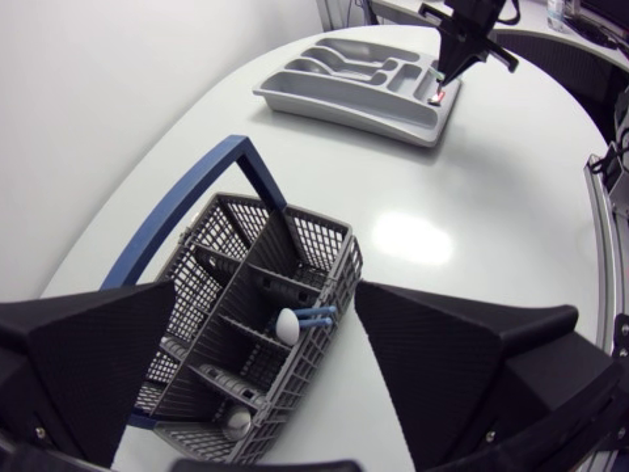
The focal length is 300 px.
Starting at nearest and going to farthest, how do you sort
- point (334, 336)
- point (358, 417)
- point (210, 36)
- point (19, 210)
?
point (358, 417), point (334, 336), point (19, 210), point (210, 36)

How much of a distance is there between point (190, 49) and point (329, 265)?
0.665 meters

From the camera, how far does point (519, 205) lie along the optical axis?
0.350 metres

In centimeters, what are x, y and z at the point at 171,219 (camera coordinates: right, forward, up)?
(-7.7, 14.7, 0.8)

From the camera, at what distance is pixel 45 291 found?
408 mm

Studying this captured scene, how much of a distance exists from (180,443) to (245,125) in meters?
0.548

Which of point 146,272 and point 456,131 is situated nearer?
point 146,272

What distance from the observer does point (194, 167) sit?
0.554 ft

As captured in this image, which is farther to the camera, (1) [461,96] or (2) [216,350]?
(1) [461,96]

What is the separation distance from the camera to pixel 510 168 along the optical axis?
385 millimetres

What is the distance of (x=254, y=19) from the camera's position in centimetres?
76.5

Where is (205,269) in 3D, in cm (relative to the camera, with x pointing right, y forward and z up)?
(-11.4, 29.6, -3.6)

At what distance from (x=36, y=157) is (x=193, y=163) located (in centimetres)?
32.4

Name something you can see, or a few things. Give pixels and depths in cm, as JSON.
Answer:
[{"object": "basket", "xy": [253, 302], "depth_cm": 26.6}]

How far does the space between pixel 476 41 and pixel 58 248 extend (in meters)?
0.814

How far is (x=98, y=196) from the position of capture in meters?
0.513

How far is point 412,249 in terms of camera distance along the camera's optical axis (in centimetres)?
35.0

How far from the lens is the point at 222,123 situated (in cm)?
57.6
